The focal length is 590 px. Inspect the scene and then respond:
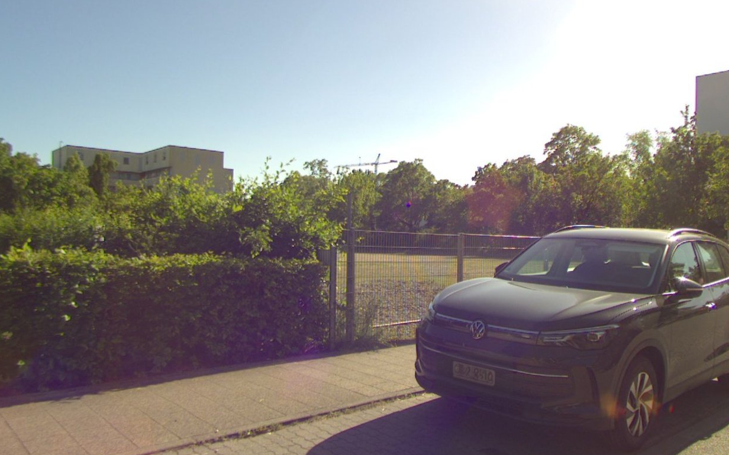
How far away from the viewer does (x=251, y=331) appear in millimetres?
6821

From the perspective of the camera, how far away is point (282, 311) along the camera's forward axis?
22.8ft

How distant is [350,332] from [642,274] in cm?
359

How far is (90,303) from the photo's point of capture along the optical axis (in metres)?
5.80

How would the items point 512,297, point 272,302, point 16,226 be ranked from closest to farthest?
point 512,297, point 272,302, point 16,226

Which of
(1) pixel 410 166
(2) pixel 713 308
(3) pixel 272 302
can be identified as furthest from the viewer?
(1) pixel 410 166

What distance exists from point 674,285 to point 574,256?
166cm

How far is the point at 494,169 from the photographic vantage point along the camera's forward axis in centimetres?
6988

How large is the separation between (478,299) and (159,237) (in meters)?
5.69

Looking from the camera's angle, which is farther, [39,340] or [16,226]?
[16,226]

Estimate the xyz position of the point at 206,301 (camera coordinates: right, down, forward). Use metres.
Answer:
(-1.71, 0.77, 6.32)

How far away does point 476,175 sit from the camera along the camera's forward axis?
68.1m

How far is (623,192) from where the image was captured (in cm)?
5298

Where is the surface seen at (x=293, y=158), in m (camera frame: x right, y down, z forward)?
(-1.00, -0.93, 8.21)

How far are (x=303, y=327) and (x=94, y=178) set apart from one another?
59477 mm

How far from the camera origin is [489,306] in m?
4.50

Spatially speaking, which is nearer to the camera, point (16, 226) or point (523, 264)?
point (523, 264)

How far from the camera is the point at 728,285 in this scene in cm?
569

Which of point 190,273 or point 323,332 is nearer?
point 190,273

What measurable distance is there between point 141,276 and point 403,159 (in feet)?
238

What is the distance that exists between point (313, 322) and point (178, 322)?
1.77 m

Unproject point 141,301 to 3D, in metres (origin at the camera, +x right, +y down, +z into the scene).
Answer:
(-2.36, 0.76, 6.15)

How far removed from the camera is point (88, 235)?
947 centimetres
